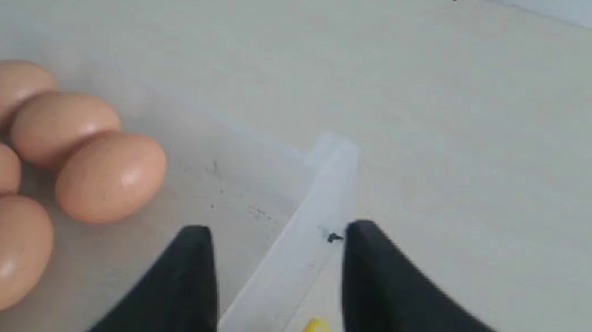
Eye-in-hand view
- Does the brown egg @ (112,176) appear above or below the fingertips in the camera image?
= above
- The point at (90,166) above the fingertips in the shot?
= yes
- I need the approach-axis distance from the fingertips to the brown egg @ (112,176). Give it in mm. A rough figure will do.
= 147
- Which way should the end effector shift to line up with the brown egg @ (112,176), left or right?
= left
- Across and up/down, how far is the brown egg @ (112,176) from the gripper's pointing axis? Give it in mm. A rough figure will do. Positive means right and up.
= [-78, -55]
